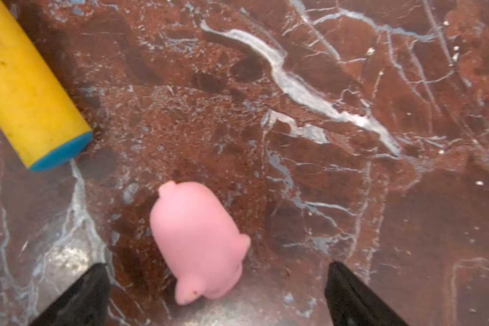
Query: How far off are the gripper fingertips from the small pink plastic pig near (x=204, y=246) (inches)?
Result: 0.5
